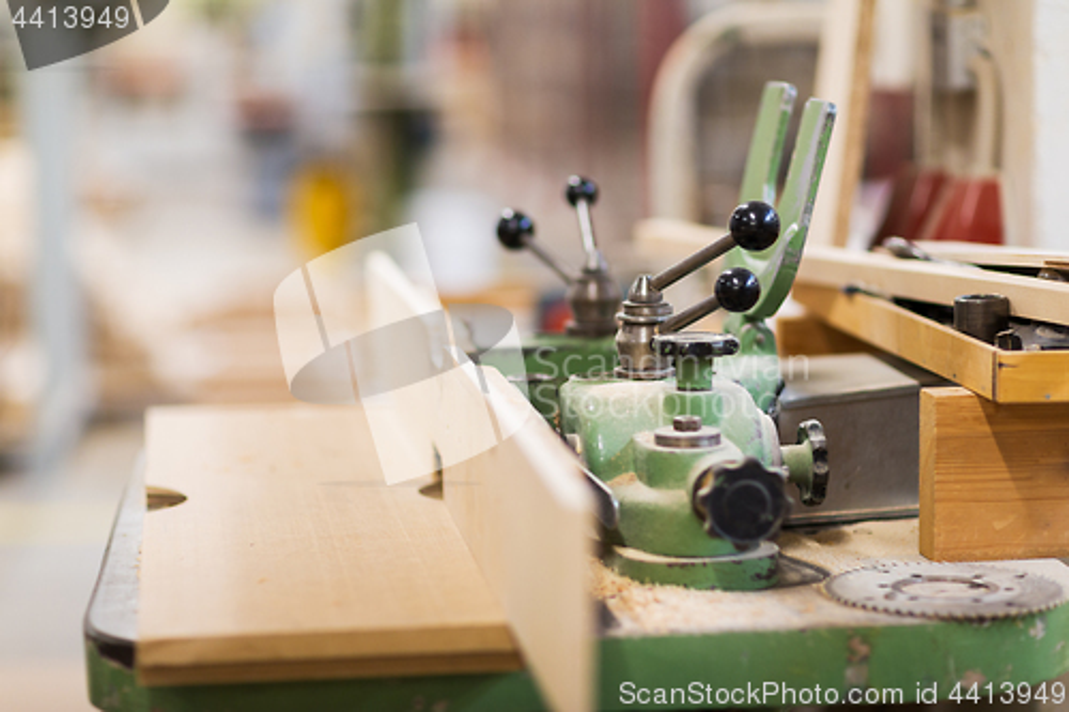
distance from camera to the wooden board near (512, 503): 127.5 centimeters
